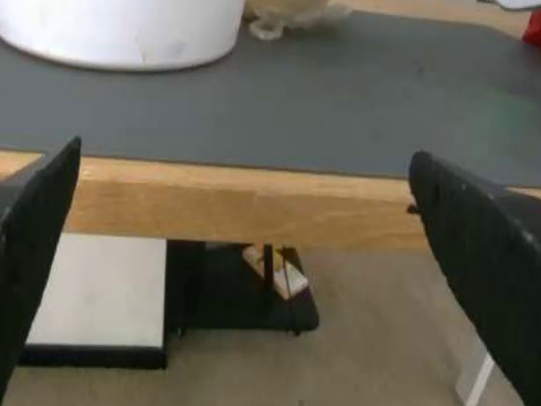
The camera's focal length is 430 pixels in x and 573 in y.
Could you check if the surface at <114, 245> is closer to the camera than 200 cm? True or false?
True.
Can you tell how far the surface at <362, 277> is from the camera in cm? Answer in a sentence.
I'd say 156.5 cm.
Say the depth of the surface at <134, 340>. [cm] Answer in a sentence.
The camera is 108.5 cm from the surface at <134, 340>.
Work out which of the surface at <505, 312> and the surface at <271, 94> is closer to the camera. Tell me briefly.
The surface at <505, 312>, I think.
